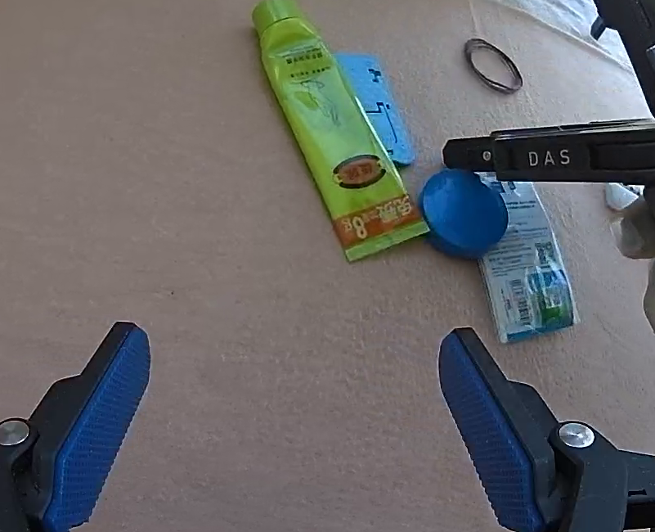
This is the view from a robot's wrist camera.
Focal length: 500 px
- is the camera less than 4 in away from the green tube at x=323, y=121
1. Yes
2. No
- 2
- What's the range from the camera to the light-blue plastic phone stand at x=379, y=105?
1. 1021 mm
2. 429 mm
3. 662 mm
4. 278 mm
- 4
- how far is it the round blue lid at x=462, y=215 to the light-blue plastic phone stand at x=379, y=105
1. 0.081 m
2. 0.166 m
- 1
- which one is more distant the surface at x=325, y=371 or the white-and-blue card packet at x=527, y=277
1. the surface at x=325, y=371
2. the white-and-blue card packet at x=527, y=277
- 2
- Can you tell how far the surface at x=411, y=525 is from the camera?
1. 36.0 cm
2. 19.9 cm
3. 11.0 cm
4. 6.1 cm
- 2
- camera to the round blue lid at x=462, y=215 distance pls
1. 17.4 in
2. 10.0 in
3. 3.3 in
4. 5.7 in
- 2
